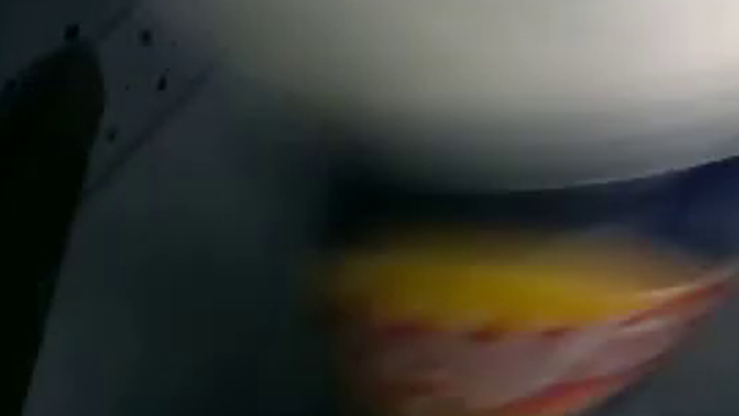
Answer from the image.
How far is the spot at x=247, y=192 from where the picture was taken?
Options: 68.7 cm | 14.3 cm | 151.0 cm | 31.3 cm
31.3 cm
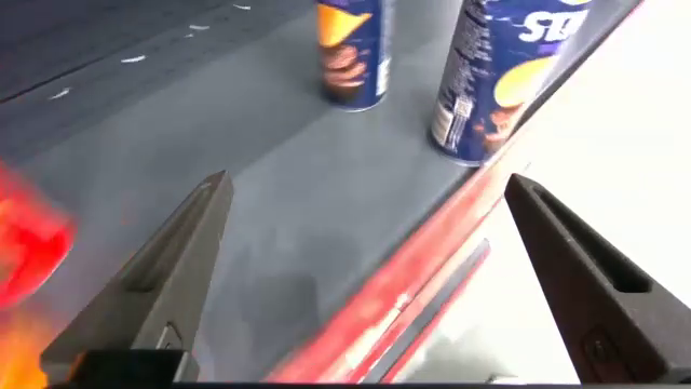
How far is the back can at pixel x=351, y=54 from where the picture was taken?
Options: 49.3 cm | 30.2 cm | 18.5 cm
30.2 cm
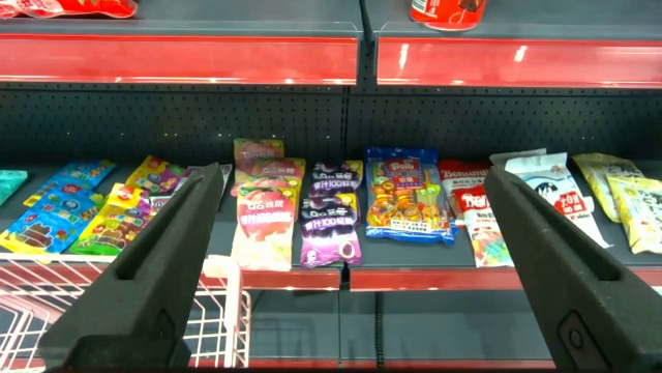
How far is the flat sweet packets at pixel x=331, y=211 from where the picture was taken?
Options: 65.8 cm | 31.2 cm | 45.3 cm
65.8 cm
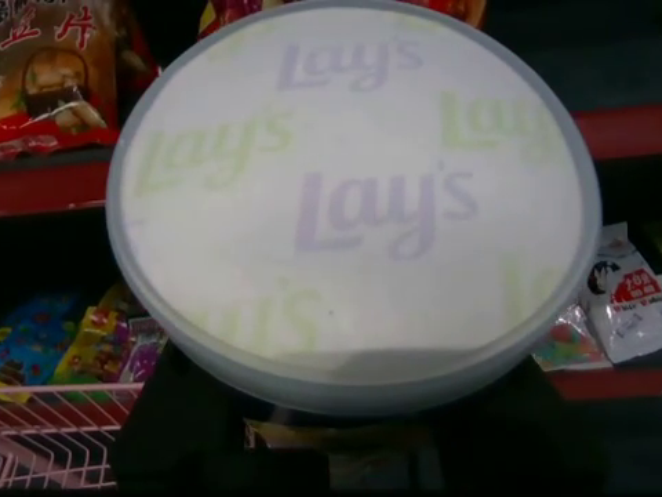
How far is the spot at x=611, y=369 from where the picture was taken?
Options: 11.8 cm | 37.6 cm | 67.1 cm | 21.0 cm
67.1 cm
